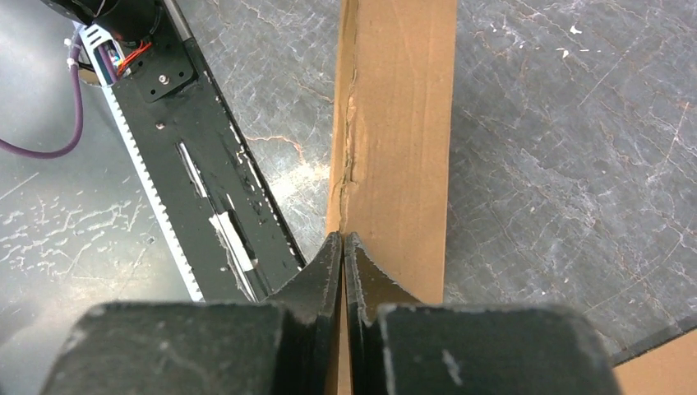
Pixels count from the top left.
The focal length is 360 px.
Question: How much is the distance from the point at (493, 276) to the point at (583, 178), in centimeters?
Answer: My estimate is 12.7 centimeters.

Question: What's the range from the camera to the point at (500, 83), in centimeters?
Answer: Roughly 35.6 centimeters from the viewpoint.

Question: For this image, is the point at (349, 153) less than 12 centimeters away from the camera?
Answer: no

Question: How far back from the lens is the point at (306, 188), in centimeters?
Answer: Estimated at 38.0 centimeters.

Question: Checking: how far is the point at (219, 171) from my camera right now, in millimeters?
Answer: 396 millimeters or so.

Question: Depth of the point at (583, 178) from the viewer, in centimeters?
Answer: About 33.7 centimeters from the camera.

